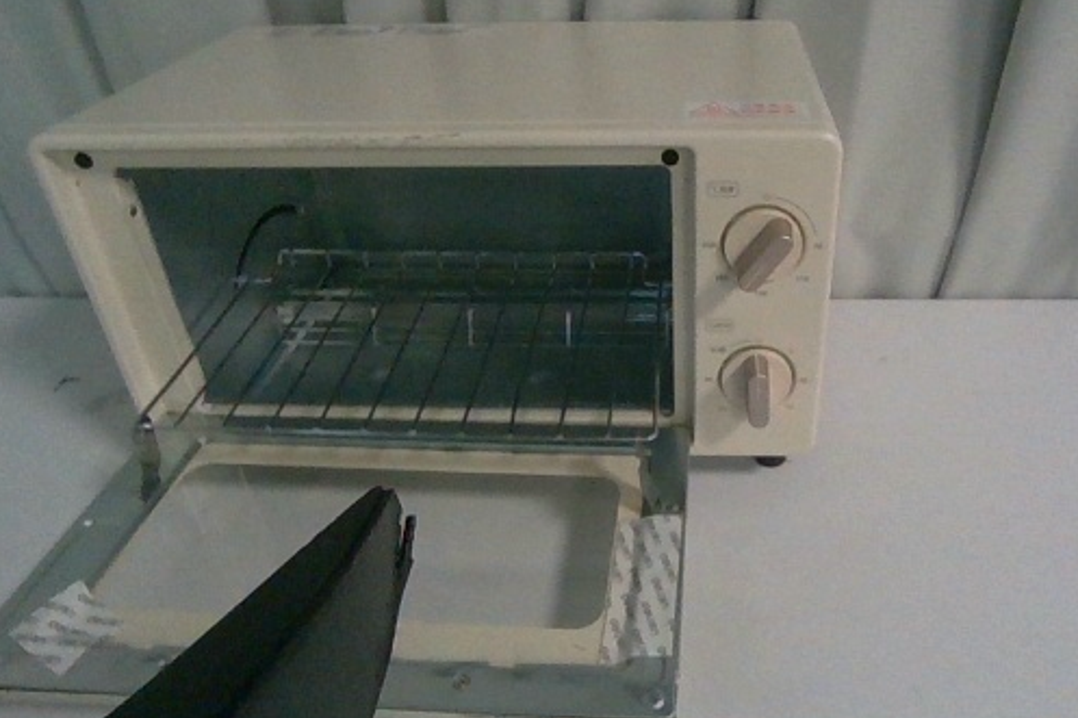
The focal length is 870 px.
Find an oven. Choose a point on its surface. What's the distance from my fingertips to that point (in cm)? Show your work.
Where the fingertips would meet: pixel (713, 495), depth ≈ 10.0 cm
Oven: pixel (502, 270), depth ≈ 58.0 cm
Forward = object depth - fingertip depth = 58.0 - 10.0 = 48.0 cm
Right of the fingertips ≈ -10.4 cm
Down from the fingertips ≈ -4.3 cm
Straight-line distance = sqrt(forward^2 + right^2 + down^2) = sqrt(48.0^2 + (-10.4)^2 + (-4.3)^2) = 49.3 cm
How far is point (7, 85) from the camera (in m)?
0.570
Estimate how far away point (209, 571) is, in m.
0.421
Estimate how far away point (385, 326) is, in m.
0.544
